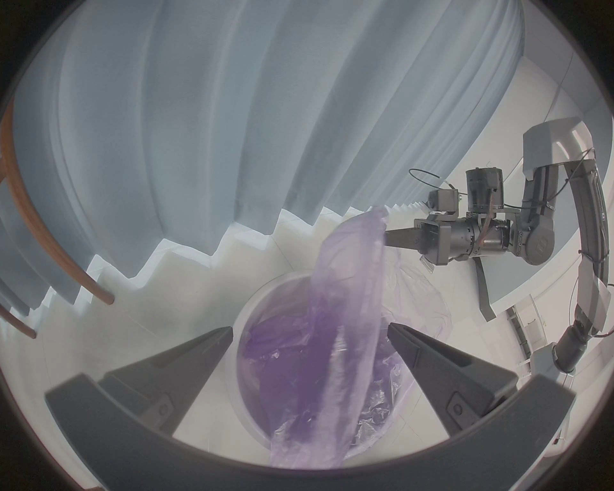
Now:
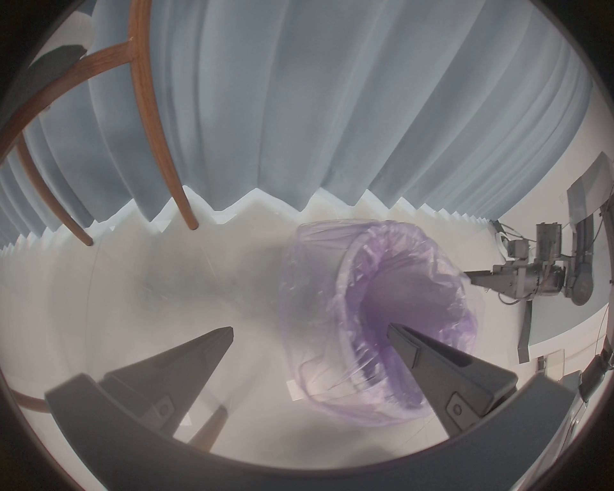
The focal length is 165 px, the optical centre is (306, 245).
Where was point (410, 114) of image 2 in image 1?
[304, 129]
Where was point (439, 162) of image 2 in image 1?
[355, 166]
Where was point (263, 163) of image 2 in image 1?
[163, 214]
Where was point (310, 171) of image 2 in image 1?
[207, 216]
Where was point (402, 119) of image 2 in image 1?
[295, 136]
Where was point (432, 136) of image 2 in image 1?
[339, 144]
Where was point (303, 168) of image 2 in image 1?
[199, 215]
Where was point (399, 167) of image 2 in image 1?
[312, 181]
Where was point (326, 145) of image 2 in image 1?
[214, 187]
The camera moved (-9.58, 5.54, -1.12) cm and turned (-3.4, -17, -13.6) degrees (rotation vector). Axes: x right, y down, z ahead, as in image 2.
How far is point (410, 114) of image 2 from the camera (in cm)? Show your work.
Match in image 1: (304, 129)
Lens distortion: too large to triangulate
Depth ≈ 25.9 cm
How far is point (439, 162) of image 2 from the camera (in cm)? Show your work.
Match in image 1: (355, 166)
Lens distortion: too large to triangulate
Depth ≈ 47.3 cm
